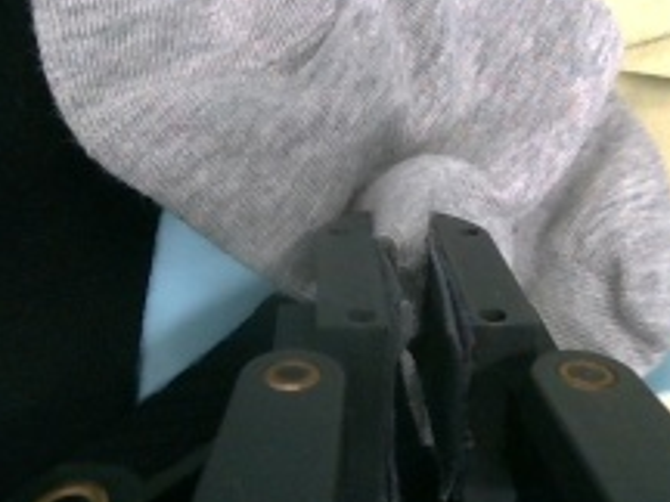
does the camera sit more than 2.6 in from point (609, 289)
yes
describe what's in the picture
a dark two-fingered gripper is up close to a bunched piece of heathered grey fabric, with some blue and yellow showing around it and a black area on the left.
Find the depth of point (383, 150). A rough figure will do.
4 in
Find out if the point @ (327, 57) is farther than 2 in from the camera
yes
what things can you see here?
grey fabric, dark gripper jaws, bits of blue and yellow material
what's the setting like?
unclear close-up, black area on the left
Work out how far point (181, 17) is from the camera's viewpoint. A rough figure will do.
4 in
